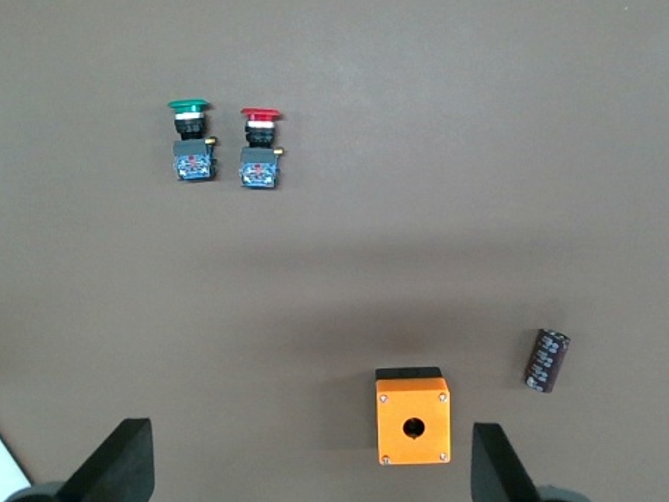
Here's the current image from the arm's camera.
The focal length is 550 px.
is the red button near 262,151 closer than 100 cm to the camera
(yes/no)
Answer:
yes
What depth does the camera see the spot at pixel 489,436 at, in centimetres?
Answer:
13.6
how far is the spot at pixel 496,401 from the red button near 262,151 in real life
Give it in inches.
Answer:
14.6
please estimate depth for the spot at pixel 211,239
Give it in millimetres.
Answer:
584
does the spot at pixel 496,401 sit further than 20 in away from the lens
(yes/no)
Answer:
yes
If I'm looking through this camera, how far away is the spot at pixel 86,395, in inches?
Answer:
24.5
